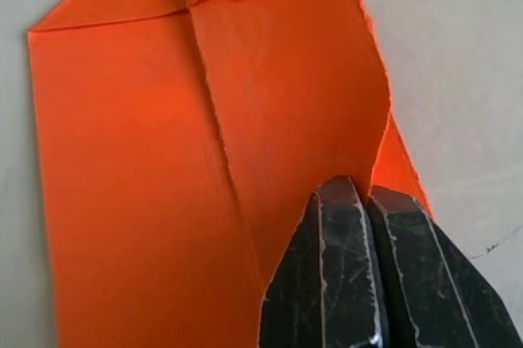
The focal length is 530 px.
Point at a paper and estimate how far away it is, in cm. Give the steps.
Position in the image: (210, 82)
Opposite edges: (39, 150), (375, 47)
Apparent size = sqrt((375 - 39)**2 + (150 - 47)**2) = 351 px
Physical size ~ 7.4 cm
Depth = focal length * physical size / apparent size = 530 * 7.4 / 351 = 11.2 cm
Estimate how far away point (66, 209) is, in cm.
10.2
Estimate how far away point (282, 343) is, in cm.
6.0
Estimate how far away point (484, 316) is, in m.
0.063
